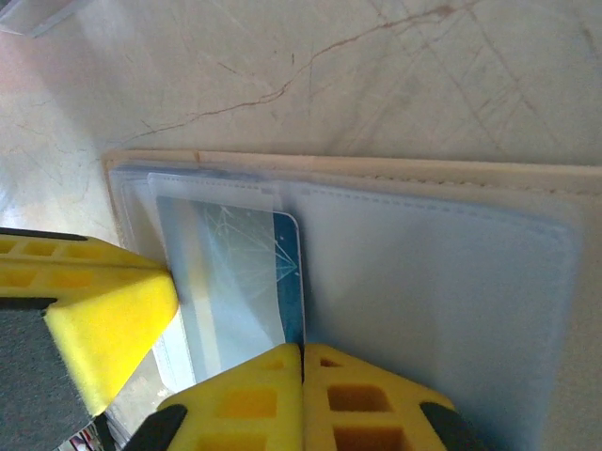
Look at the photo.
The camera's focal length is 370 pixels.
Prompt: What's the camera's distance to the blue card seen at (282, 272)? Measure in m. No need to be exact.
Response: 0.09

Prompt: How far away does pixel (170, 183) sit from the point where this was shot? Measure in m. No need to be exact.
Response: 0.12

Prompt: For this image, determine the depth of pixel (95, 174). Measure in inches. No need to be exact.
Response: 6

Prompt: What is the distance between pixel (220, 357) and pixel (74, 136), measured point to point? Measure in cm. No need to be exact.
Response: 12

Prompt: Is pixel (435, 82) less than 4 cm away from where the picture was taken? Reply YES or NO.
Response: NO

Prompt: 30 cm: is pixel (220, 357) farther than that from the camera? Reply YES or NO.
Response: NO

